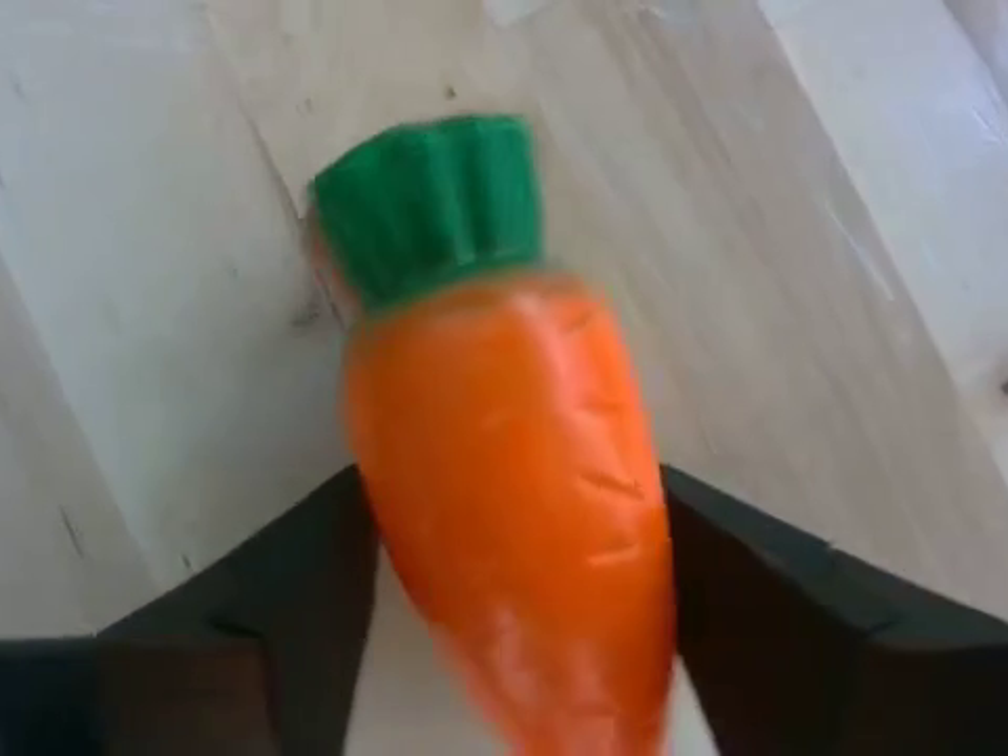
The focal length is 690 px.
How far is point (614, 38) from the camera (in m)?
0.119
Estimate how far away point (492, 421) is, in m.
0.081
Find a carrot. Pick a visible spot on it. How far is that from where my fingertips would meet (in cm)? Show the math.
Where the fingertips would meet: at (526, 494), depth ≈ 10.9 cm
Carrot: at (500, 439), depth ≈ 8.1 cm
Forward = object depth - fingertip depth = 8.1 - 10.9 = -2.8 cm
Right of the fingertips ≈ -0.6 cm
Down from the fingertips ≈ -1.1 cm
Straight-line distance = √(forward² + right² + down²) = √((-2.8)² + (-0.6)² + (-1.1)²) = 3.1 cm
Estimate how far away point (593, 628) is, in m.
0.082
